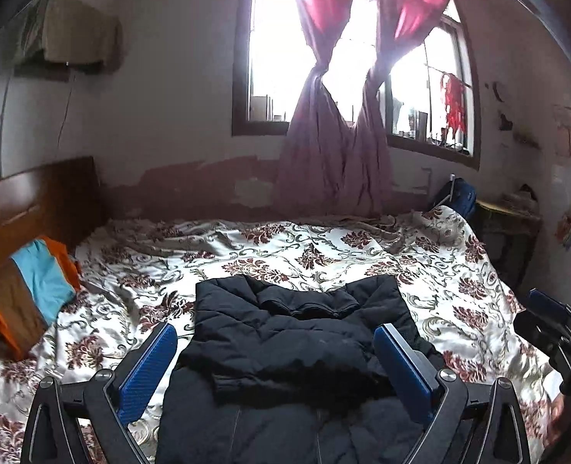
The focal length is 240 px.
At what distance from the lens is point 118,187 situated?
1.167m

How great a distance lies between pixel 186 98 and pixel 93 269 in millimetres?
986

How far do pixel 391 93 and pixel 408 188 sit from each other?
604mm

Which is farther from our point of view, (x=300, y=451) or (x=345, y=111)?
(x=345, y=111)

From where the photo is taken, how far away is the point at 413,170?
4.294ft

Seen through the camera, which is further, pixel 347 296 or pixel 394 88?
pixel 394 88

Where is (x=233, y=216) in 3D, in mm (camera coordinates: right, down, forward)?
(-290, -87, 1320)

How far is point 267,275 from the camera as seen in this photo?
0.667 metres

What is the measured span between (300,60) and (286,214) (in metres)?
0.921

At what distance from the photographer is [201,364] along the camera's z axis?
0.313 meters

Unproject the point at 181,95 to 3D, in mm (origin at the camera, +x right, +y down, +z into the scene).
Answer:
(-554, -773, 1063)

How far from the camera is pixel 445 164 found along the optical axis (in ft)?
4.285

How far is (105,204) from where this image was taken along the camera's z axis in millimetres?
1178

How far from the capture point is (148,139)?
111.6 centimetres

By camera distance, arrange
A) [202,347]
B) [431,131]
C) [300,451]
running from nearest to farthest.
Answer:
[300,451], [202,347], [431,131]

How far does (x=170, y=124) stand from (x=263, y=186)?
2.108ft

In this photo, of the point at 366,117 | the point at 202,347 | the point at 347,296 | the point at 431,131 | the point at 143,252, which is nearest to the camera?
the point at 202,347

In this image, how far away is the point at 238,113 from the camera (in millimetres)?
1148

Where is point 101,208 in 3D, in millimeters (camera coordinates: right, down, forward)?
(-1092, -173, 1102)

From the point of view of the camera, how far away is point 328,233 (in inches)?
42.13

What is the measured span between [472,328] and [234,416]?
607 millimetres

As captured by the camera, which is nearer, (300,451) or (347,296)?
(300,451)

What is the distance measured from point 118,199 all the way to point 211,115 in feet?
2.463
